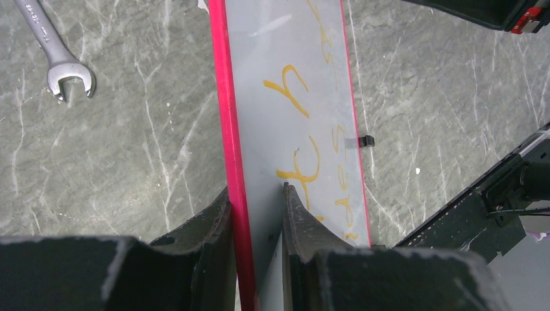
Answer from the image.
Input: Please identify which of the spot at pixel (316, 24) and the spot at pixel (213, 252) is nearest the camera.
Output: The spot at pixel (213, 252)
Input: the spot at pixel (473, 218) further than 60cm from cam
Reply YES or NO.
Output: NO
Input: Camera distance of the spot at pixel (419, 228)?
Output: 42.2cm
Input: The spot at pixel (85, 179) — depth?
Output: 30.2cm
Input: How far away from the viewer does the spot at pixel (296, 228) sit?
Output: 8.9cm
